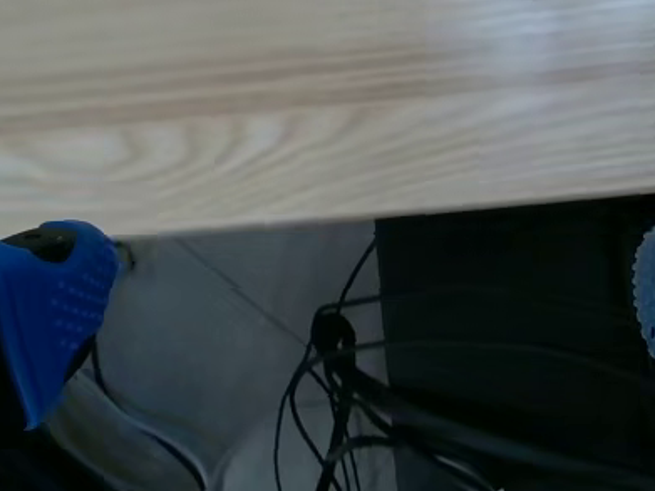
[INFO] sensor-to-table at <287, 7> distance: 22cm
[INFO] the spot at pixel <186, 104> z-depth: 22cm
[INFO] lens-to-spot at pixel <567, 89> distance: 21cm
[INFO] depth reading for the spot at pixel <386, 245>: 44cm
